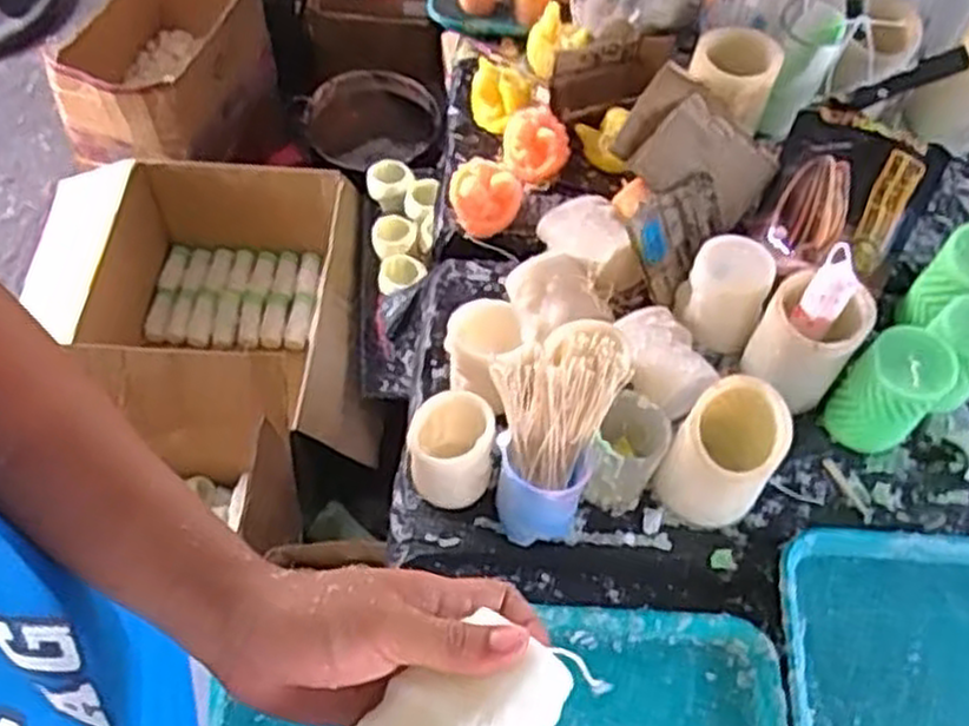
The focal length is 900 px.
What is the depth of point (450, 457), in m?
0.712
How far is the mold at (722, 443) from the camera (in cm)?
73.2
